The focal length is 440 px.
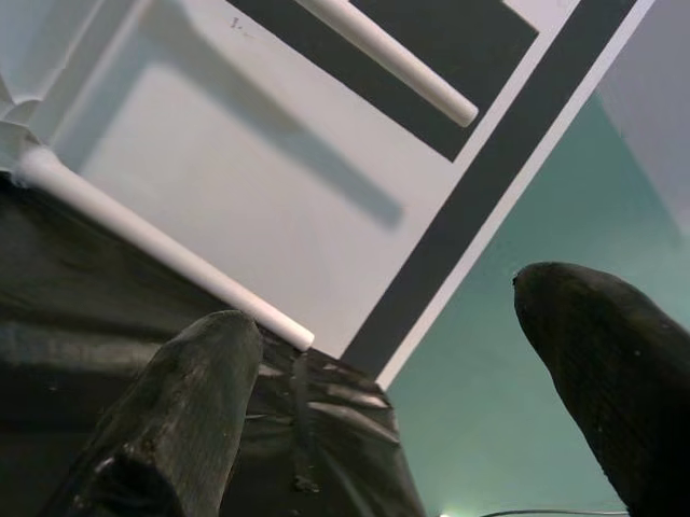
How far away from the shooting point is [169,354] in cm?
7.0

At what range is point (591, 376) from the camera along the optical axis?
0.234ft

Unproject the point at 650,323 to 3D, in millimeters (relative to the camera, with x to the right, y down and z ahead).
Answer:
(46, 11, 66)

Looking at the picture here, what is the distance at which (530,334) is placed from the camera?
9.2cm

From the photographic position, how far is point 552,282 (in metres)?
0.09

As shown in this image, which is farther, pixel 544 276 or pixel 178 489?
pixel 544 276

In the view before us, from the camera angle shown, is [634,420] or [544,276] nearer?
[634,420]

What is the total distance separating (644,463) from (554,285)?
32mm

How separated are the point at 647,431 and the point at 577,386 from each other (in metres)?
0.02

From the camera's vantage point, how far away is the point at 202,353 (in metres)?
0.07

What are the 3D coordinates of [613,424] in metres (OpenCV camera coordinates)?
(0.041, 0.026, 0.067)

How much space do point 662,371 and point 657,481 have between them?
0.61 inches

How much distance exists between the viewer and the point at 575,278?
0.08 m

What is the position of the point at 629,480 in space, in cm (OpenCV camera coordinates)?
(4.2, 3.4, 6.5)

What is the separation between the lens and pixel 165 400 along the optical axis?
0.06 m

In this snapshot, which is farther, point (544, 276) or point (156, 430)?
point (544, 276)

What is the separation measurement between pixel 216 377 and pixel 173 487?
0.02 meters

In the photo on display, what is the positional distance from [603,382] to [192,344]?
6.6 cm

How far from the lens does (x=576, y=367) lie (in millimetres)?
75

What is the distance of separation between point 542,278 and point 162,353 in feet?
0.24

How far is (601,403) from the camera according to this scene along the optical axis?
0.07 m
